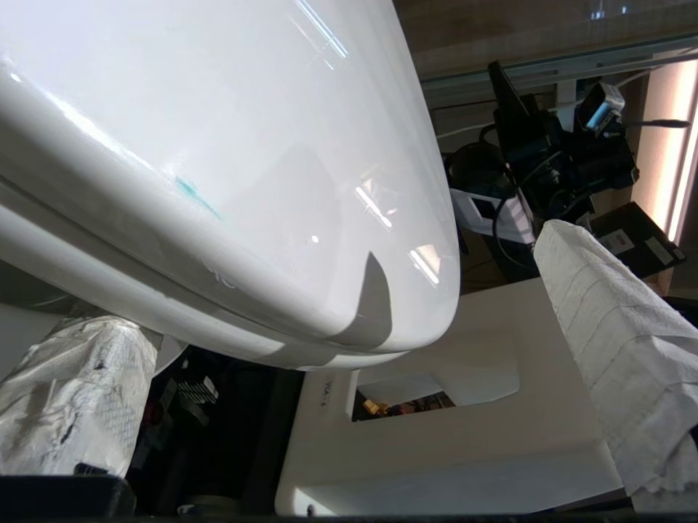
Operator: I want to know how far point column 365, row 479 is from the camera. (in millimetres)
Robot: Somewhere near 338 mm.
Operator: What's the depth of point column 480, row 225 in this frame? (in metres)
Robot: Depth: 0.60 m.
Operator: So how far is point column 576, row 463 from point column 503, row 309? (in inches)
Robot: Looks like 5 in.
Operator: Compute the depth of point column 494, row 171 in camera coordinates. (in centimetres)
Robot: Roughly 58 cm.
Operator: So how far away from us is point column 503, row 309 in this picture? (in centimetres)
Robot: Roughly 38 cm from the viewpoint.
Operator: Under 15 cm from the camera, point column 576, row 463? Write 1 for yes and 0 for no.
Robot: 0
